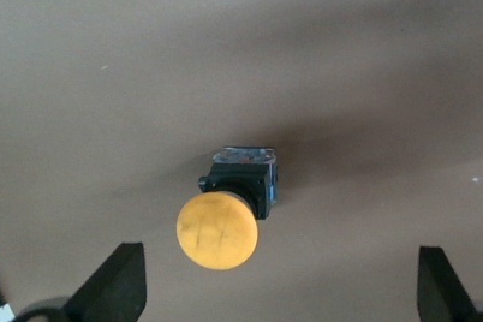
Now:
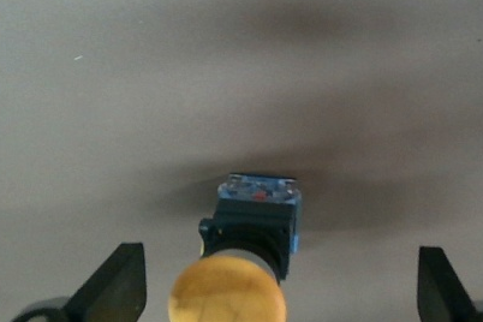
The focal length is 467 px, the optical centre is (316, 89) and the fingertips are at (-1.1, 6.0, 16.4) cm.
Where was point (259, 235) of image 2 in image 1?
[242, 185]
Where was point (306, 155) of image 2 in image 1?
[281, 130]
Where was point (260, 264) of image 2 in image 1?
[238, 199]
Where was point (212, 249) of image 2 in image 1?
[206, 192]
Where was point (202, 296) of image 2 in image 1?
[198, 220]
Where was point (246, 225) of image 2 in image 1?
[233, 179]
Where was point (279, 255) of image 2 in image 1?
[257, 199]
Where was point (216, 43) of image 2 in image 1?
[205, 49]
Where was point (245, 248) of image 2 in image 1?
[230, 190]
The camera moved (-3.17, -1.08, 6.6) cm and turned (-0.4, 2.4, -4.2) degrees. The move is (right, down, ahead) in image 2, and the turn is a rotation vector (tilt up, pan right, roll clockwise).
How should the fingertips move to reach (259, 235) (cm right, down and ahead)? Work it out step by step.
In image 1: (242, 185)
Lens distortion: small
Without the rotation = (242, 185) rotated by (0.4, -2.4, 4.2) degrees = (215, 176)
Parallax in y = 176 - 235 = -59 px
Pixels from centre = 176 - 89 = 87 px
Depth = (focal length * move down - pixels from centre * move ahead) / parallax = (467 * (-1.08) - 87 * 6.6) / (-59) = (-504.36 - 574.2) / (-59) = -1078.56 / (-59) = 18.3 cm
Right of the camera = (x - centre x) * depth / focal length = (259 - 316) * 18.3 / 467 = -2.2 cm
Down from the camera = (y - centre y) * depth / focal length = (235 - 89) * 18.3 / 467 = 5.7 cm
Offset = (right, down, depth) - fingertips = (-2.2, 5.7, 18.3) - (-1.1, 6.0, 16.4) = (-1.1, -0.3, 1.9) cm
Would closing now pinch that exact spot? no
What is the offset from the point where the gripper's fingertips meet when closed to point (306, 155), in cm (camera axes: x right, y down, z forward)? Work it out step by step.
In image 1: (281, 130)
Lens distortion: small
Without the rotation = (281, 130) rotated by (0.4, -2.4, 4.2) degrees = (258, 123)
Parallax in x = 258 - 306 = -48 px
Pixels from centre = 258 - 316 = -58 px
Depth = (focal length * move right - pixels from centre * move ahead) / parallax = (467 * (-3.17) - (-58) * 6.6) / (-48) = (-1480.39 - (-382.8)) / (-48) = -1097.59 / (-48) = 22.9 cm
Right of the camera = (x - centre x) * depth / focal length = (306 - 316) * 22.9 / 467 = -0.5 cm
Down from the camera = (y - centre y) * depth / focal length = (155 - 89) * 22.9 / 467 = 3.2 cm
Offset = (right, down, depth) - fingertips = (-0.5, 3.2, 22.9) - (-1.1, 6.0, 16.4) = (0.6, -2.8, 6.5) cm
Would closing now pinch that exact spot? no
